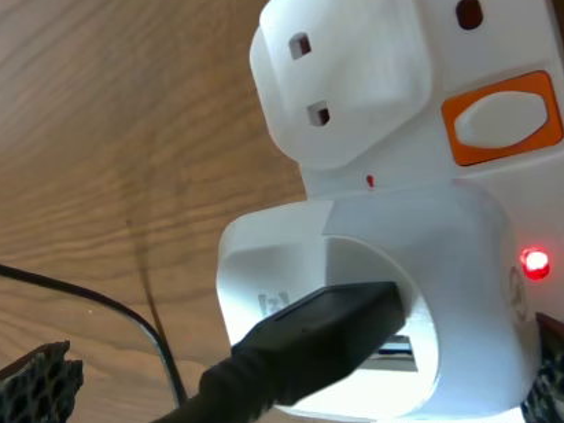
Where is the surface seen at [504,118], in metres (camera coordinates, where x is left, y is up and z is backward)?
(-0.047, 0.020, -0.094)

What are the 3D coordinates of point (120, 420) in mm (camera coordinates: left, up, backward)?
(103, -132, -281)

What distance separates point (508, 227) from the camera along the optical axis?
8.1 cm

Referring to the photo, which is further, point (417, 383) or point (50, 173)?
point (50, 173)

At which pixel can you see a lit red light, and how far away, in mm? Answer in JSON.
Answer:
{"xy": [537, 261], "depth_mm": 95}

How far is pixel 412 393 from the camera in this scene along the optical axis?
80 mm

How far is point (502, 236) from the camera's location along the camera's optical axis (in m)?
0.078

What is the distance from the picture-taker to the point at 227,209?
7.22 inches

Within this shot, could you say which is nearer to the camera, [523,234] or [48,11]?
[523,234]

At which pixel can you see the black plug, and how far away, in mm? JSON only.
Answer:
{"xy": [314, 339], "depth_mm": 60}

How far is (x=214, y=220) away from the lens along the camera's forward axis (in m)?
0.189

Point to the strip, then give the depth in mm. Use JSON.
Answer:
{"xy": [486, 28], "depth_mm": 92}

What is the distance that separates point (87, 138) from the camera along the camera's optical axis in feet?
0.777

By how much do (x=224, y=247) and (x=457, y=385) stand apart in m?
0.058

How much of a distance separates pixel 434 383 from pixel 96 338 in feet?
0.817

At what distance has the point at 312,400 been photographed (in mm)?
96

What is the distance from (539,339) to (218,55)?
0.139 metres

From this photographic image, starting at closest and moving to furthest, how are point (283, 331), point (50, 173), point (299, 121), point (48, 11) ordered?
point (283, 331) → point (299, 121) → point (48, 11) → point (50, 173)

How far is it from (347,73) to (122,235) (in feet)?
0.555

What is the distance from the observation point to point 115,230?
23.8 centimetres
